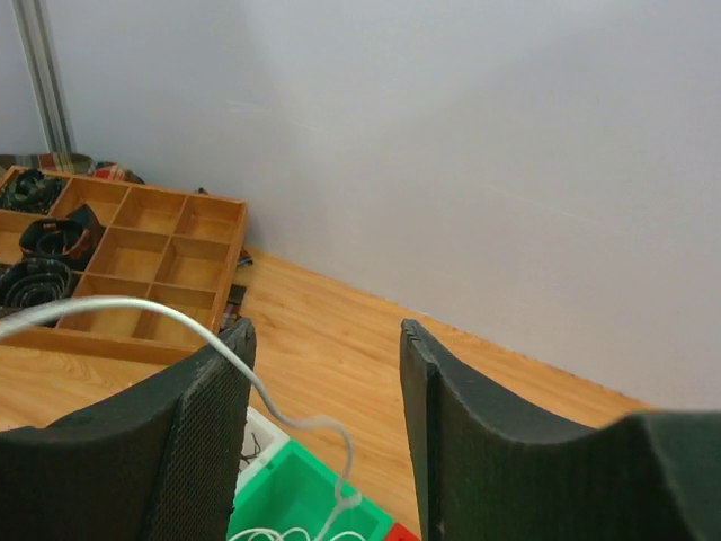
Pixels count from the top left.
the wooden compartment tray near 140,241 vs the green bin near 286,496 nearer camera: the green bin
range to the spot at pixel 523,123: 54cm
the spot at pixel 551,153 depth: 55cm
